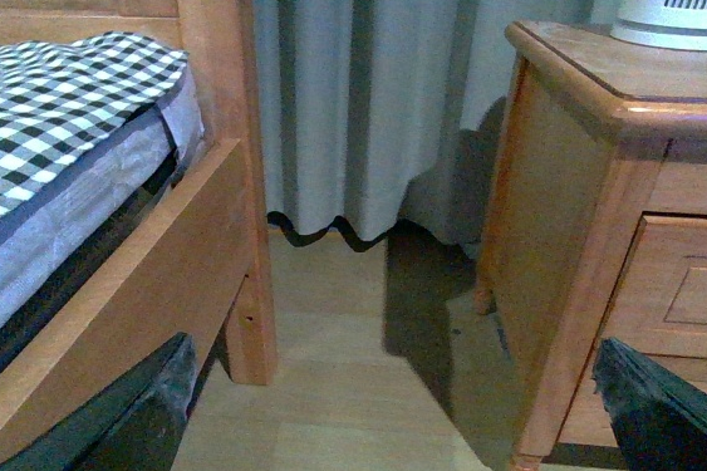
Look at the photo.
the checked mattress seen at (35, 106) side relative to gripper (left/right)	left
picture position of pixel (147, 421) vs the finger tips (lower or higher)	lower
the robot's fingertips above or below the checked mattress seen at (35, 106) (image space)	below
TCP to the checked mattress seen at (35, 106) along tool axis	0.254 m
